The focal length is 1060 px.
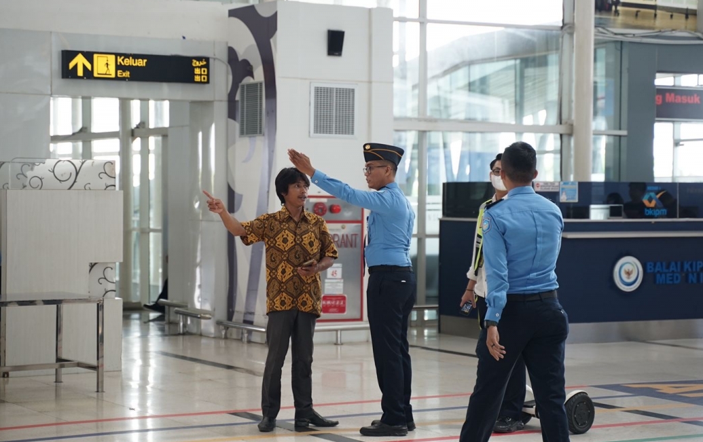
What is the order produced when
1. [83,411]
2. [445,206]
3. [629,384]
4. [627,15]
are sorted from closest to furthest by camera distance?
[83,411] → [629,384] → [445,206] → [627,15]

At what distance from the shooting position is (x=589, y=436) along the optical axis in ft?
21.7

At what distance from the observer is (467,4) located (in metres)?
14.4

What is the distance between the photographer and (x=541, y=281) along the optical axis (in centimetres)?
493

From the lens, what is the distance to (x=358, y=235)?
11867 mm

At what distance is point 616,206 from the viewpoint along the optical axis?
11867mm

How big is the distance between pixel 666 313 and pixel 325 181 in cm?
723

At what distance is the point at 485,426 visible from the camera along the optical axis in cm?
507

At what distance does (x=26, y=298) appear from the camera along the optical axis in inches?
313

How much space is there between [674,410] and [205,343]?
5.68m

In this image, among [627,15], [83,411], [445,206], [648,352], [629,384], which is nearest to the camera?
[83,411]

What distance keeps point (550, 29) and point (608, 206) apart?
399 cm

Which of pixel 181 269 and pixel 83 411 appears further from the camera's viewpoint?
pixel 181 269

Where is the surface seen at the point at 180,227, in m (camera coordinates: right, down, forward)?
(-2.15, 0.09, 13.35)

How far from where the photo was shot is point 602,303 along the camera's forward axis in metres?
11.7

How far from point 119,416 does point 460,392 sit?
266 centimetres

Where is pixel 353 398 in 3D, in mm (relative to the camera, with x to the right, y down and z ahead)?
(15, 1339, 8017)

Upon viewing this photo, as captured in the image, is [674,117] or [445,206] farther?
[674,117]

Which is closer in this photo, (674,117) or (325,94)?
(325,94)

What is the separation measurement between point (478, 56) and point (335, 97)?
3511 millimetres

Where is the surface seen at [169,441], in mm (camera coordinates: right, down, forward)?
(-1088, 1320, 6340)

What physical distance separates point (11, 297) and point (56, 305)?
411mm

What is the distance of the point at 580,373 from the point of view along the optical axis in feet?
30.7
